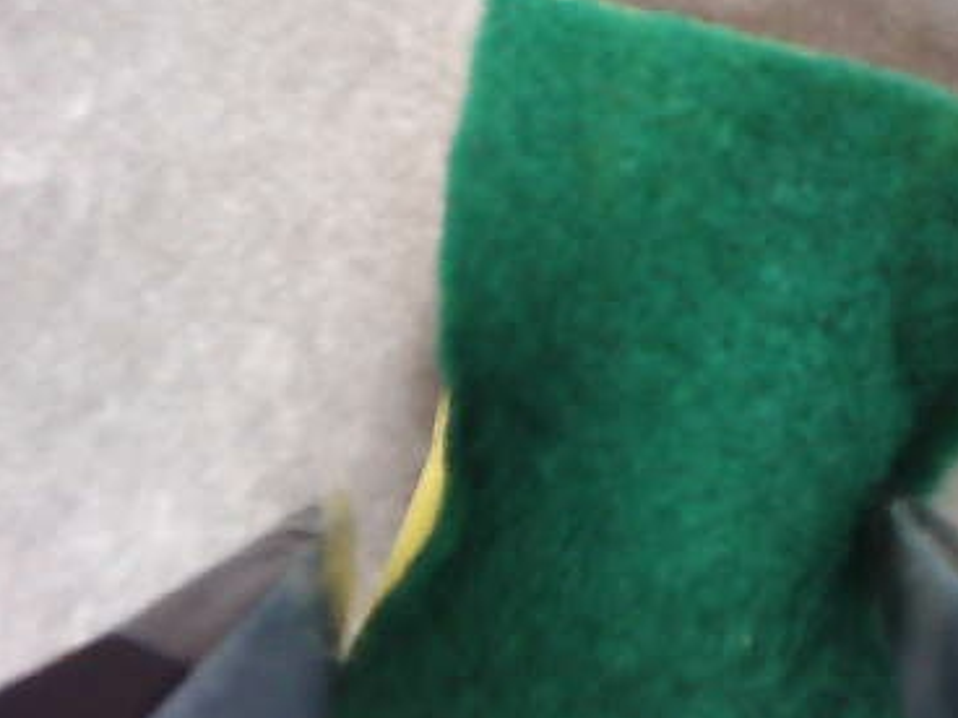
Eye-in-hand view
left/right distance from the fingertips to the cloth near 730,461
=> Right 1.1 cm
